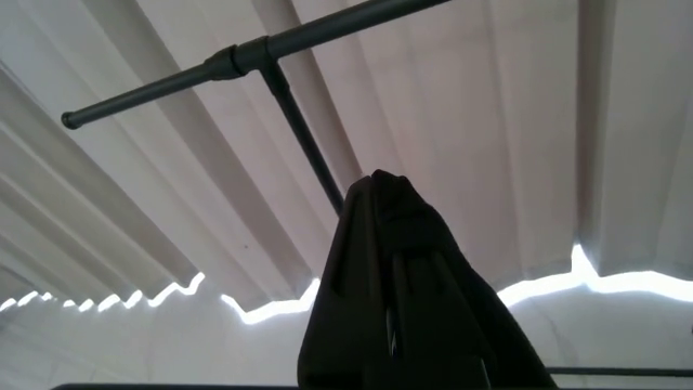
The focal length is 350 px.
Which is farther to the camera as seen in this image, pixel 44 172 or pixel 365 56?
pixel 44 172

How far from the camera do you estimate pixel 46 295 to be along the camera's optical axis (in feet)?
7.149

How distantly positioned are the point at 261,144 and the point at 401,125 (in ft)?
1.269

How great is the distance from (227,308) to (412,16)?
1424 mm

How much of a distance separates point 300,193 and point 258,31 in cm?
48.1

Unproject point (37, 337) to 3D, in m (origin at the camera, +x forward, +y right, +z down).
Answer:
(1.971, -1.733, 0.787)

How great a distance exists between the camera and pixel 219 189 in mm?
1108

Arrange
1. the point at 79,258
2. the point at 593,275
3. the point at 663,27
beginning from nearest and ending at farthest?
the point at 663,27, the point at 593,275, the point at 79,258

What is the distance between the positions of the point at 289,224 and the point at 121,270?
106.2cm

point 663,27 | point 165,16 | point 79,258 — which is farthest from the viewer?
point 79,258

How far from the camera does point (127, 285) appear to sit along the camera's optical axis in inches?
72.09

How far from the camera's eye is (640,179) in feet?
2.781

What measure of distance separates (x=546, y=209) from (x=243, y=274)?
3.532 ft

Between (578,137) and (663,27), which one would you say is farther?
(578,137)

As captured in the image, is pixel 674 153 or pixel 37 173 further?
pixel 37 173

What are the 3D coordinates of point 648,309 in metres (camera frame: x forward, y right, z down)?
(1.043, 0.901, 0.332)

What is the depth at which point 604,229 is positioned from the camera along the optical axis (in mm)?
974

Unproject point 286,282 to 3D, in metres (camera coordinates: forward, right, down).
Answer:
(1.390, -0.229, 0.333)

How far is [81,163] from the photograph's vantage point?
4.158 feet

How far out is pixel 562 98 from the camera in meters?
0.752

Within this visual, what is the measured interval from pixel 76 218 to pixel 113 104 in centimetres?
131.0

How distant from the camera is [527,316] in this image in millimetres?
1155

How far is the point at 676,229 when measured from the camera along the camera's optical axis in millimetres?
914
